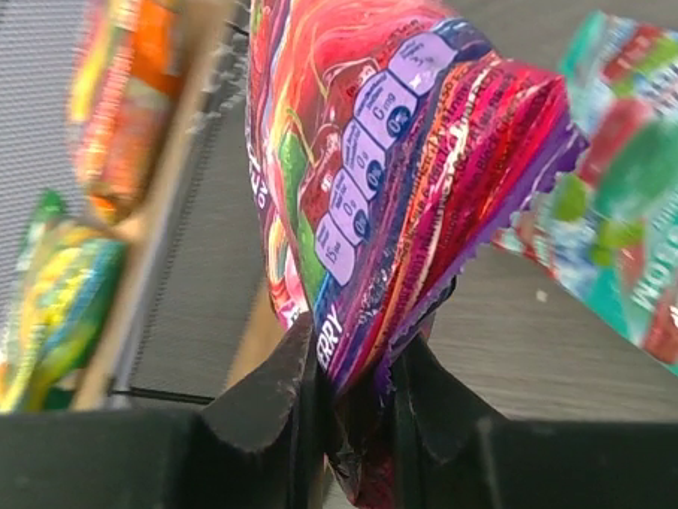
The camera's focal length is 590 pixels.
<question>I'm wondering how far the spot at pixel column 359, row 64 is from the spot at pixel column 229, row 421.
A. 55 millimetres
B. 33 millimetres</question>
<answer>A</answer>
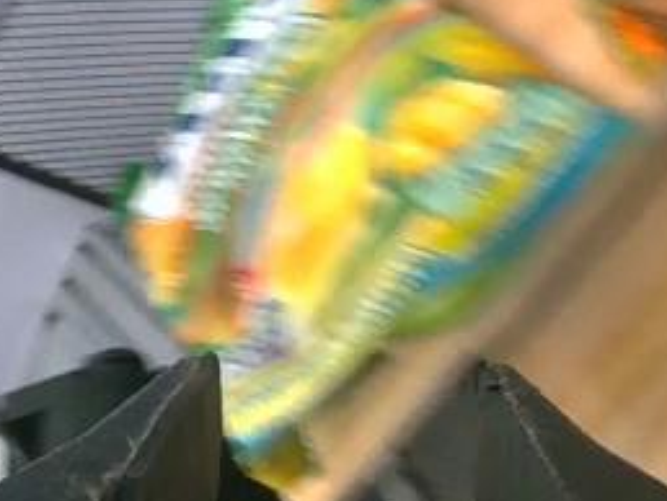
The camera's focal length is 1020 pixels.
<question>I'm wondering how far the spot at pixel column 551, row 156 is from the spot at pixel column 572, row 308.
A. 202 millimetres
B. 389 millimetres
C. 750 millimetres</question>
<answer>A</answer>
